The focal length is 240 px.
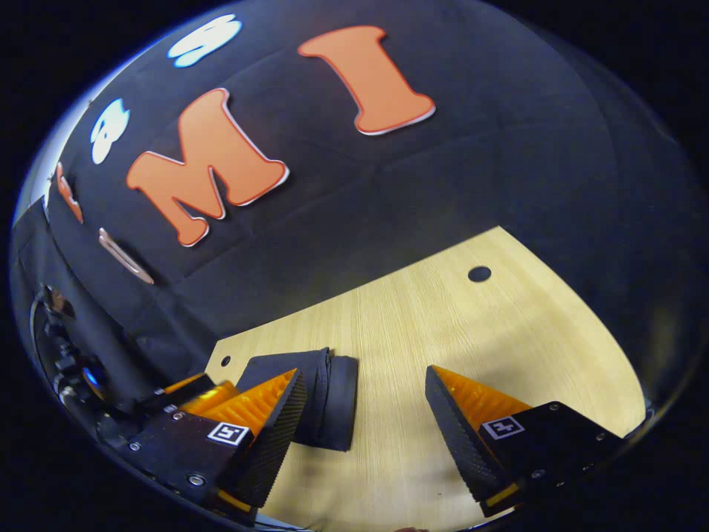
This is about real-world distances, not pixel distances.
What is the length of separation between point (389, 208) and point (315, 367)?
413 millimetres

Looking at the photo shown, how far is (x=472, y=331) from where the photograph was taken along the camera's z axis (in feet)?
1.23

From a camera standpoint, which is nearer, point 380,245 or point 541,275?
point 541,275

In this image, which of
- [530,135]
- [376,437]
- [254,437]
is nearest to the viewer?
[254,437]

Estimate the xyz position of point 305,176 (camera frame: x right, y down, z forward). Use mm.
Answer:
(-100, -207, 449)

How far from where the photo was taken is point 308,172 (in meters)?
0.44

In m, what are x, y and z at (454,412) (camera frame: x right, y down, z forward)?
(0.046, 0.076, 0.082)

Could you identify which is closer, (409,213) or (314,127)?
(314,127)

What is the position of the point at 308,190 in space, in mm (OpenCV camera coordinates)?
(-96, -180, 469)

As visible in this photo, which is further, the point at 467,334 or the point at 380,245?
the point at 380,245

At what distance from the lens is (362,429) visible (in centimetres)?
31.0

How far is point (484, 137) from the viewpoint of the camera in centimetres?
39.4

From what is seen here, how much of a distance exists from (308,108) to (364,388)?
60.7 centimetres

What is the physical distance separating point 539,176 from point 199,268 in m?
0.95

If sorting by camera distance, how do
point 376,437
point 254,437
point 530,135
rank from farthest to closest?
1. point 530,135
2. point 376,437
3. point 254,437

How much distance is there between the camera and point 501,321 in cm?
35.9

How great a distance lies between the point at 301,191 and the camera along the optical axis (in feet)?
1.54

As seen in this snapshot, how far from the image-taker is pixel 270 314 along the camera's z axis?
2.269 ft

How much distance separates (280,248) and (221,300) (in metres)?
0.30

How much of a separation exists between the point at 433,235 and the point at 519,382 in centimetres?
42.2

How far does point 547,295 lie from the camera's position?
337 millimetres

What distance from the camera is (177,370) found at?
0.76 meters

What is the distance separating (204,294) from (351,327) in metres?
0.47
